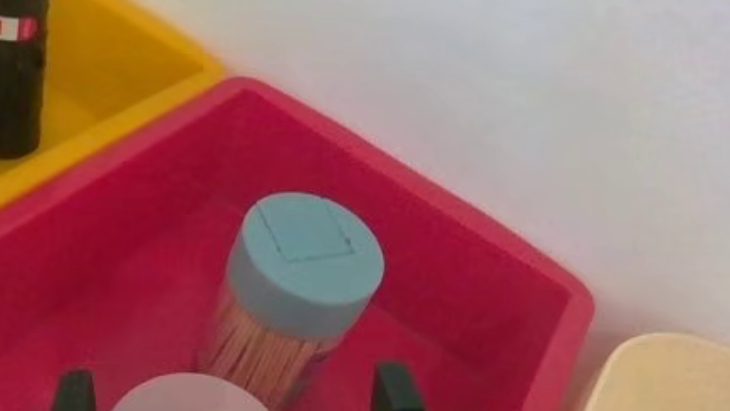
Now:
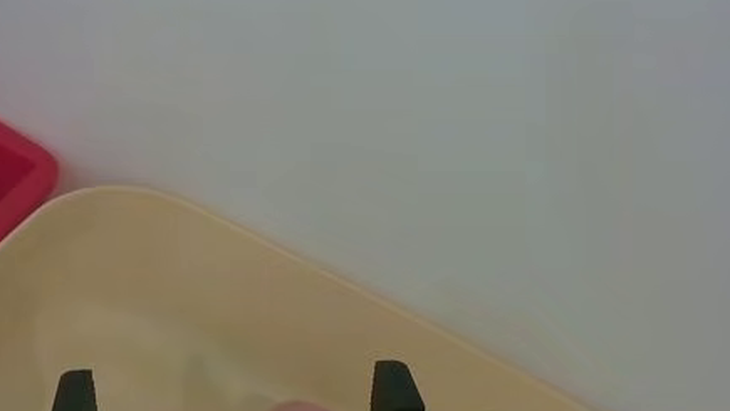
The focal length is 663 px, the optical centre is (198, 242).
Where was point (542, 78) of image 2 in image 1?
out of view
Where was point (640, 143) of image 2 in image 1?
out of view
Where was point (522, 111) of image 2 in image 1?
out of view
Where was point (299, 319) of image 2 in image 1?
out of view
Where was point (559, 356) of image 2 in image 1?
out of view
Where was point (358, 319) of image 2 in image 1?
out of view
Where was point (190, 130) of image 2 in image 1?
out of view
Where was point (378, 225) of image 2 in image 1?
out of view
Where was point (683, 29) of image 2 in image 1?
out of view
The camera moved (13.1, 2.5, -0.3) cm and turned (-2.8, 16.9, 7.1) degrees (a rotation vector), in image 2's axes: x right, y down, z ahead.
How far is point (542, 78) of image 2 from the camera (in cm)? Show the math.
Match in image 1: out of view, so can't triangulate
Depth ≈ 20.3 cm
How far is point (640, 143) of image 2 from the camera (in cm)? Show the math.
Match in image 1: out of view, so can't triangulate
Depth ≈ 20.4 cm
